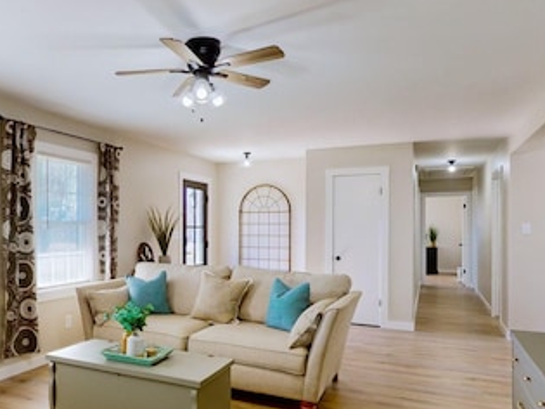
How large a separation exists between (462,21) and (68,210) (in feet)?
12.2

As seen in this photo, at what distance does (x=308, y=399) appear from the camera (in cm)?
340

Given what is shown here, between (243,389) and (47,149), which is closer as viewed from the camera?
(243,389)

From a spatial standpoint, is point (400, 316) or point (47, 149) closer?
point (47, 149)

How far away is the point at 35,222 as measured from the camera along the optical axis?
4.16 meters

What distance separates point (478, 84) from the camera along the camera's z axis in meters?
4.03

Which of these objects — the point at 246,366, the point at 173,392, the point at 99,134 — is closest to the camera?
the point at 173,392

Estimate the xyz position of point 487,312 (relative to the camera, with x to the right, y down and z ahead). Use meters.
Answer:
(3.07, 1.62, 7.76)

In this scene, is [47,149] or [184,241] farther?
[184,241]

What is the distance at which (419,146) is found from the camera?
691 cm

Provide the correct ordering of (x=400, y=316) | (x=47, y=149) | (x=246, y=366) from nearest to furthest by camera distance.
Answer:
(x=246, y=366) < (x=47, y=149) < (x=400, y=316)

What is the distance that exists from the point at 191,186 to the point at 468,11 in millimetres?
5207

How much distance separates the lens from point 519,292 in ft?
18.9

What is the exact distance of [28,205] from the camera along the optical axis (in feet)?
13.0

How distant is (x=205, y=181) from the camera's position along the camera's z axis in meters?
7.79

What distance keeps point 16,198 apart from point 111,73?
144cm

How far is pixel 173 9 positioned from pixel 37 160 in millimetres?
2562

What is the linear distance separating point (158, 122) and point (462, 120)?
3.06m

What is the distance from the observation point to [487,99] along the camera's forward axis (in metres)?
4.49

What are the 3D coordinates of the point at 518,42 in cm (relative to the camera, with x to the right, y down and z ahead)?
(140, -94, 321)

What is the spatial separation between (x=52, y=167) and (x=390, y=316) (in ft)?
14.8

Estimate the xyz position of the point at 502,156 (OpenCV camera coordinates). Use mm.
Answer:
(2812, -578, 6766)

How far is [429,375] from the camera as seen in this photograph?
454 cm
